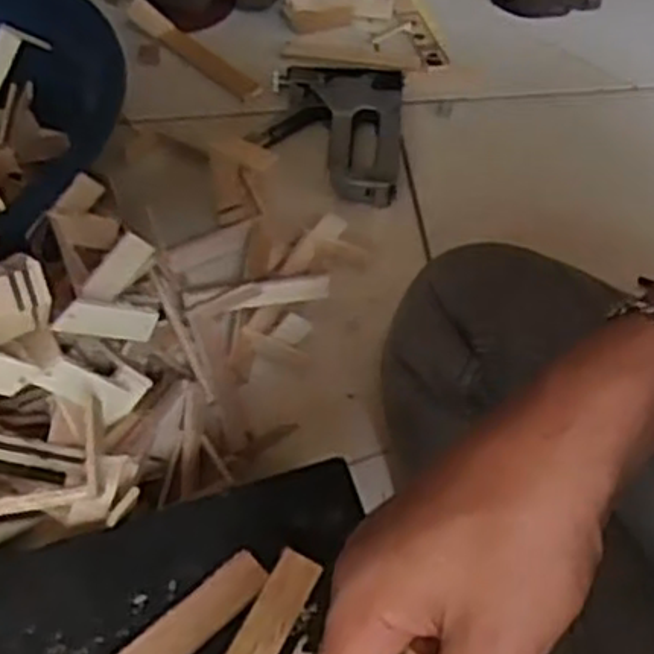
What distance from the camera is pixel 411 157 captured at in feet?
2.60

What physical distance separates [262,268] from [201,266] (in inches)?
1.79

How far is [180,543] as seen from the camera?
1.467ft

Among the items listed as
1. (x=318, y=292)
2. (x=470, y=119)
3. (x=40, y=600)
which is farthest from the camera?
(x=470, y=119)

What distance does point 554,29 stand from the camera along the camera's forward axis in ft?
2.94

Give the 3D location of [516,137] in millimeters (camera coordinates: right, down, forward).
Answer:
(169, -169, 823)

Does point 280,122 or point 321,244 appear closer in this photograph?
point 321,244

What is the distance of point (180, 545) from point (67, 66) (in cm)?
43.2

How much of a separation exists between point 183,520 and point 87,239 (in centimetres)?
20.1

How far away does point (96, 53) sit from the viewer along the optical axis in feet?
2.26

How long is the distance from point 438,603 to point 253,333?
389 millimetres

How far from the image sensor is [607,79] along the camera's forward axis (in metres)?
0.86

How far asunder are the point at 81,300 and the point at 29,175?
0.977 ft

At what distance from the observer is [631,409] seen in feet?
0.95

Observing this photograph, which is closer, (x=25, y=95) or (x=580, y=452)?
(x=580, y=452)

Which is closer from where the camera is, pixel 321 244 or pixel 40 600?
pixel 40 600

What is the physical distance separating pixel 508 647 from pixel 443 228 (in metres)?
0.51

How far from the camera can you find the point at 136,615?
0.43 metres

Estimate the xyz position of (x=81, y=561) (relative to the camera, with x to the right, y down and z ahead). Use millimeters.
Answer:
(-108, 103, 442)

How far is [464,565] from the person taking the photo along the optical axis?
0.909 feet

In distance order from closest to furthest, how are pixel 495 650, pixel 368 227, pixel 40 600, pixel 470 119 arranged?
pixel 495 650 < pixel 40 600 < pixel 368 227 < pixel 470 119

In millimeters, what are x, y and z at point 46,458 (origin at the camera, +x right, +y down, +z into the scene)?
(-136, 63, 482)

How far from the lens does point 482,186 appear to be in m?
0.78
